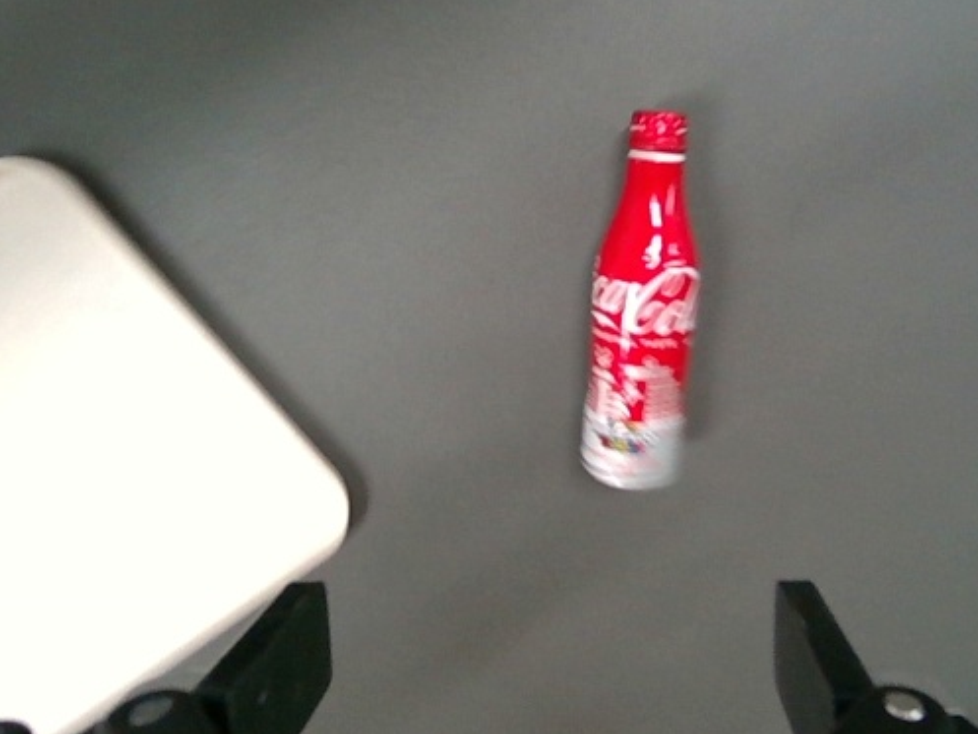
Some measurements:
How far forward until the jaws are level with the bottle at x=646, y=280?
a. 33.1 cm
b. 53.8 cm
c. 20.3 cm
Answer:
c
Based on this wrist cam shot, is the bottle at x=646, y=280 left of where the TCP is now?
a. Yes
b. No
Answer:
b
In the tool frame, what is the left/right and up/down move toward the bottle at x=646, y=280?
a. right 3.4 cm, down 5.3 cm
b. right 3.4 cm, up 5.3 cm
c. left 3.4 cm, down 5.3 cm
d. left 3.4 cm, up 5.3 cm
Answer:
b
